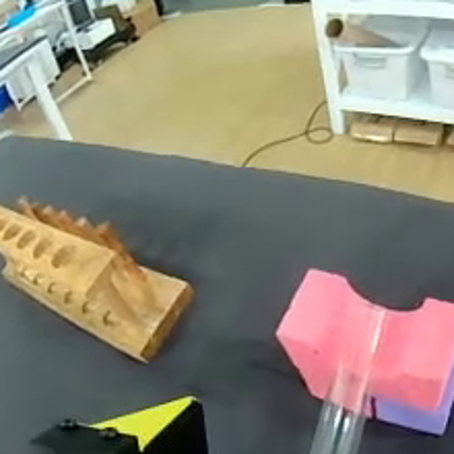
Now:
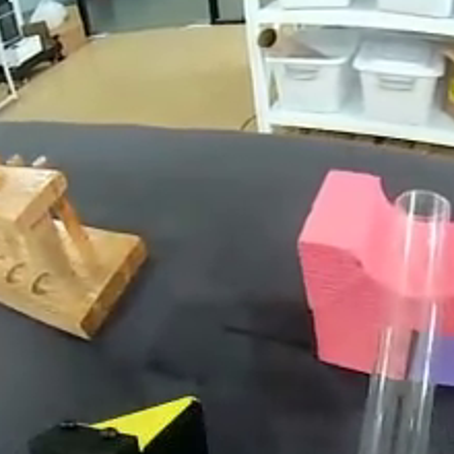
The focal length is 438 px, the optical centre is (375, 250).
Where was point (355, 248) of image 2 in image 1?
[315, 341]
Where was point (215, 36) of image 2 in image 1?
[288, 15]
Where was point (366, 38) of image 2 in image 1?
[433, 26]
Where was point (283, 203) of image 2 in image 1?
[306, 251]
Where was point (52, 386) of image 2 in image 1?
[119, 398]
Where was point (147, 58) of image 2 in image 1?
[221, 38]
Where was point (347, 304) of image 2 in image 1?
[319, 371]
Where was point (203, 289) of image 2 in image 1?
[235, 328]
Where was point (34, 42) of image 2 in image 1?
[106, 25]
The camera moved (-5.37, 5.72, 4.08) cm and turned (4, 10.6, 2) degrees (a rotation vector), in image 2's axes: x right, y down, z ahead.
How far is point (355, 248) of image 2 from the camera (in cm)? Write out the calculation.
Same point in image 1: (315, 341)
Lens distortion: small
Corrected for the turn = (315, 341) rotated by (-4, -10.6, -2) degrees = (231, 382)
Disparity in y = 382 - 248 = 134 px
Pixels from centre = 382 - 250 = 132 px
Depth = (focal length × move down - pixels from centre × move ahead) / disparity = (438 × 5.72 - 132 × 4.08) / 134 = (2505.36 - 538.56) / 134 = 1966.8 / 134 = 14.7 cm
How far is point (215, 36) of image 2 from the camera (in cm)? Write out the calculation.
Same point in image 1: (288, 15)
Lens distortion: too large to triangulate
Depth by eye ≈ 282.4 cm
